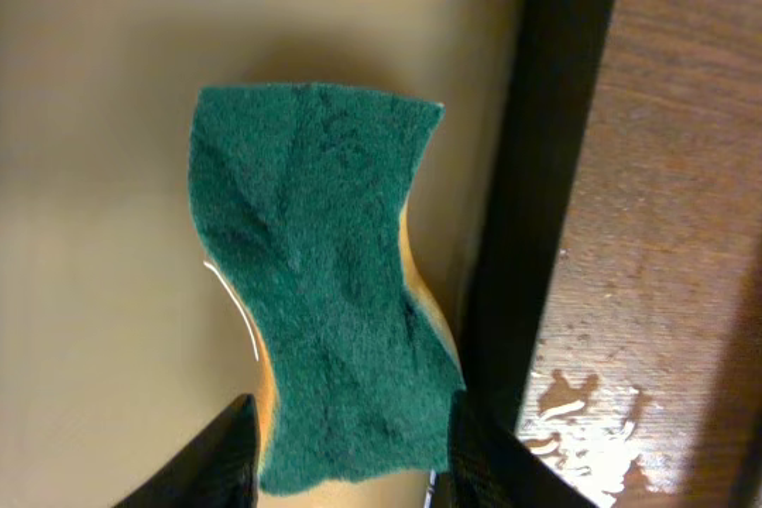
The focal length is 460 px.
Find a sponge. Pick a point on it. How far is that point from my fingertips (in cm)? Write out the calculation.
Where the fingertips would meet: pixel (353, 417), depth: about 9.5 cm
Sponge: pixel (306, 150), depth: about 11.7 cm
Ahead = object depth - fingertip depth = 11.7 - 9.5 = 2.2 cm
Right of the fingertips: about -1.2 cm
Down from the fingertips: about -6.1 cm
Distance = sqrt(ahead^2 + right^2 + down^2) = sqrt(2.2^2 + (-1.2)^2 + (-6.1)^2) = 6.6 cm
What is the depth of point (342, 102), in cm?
11.6
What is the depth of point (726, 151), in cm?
17.7
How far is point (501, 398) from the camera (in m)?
0.138
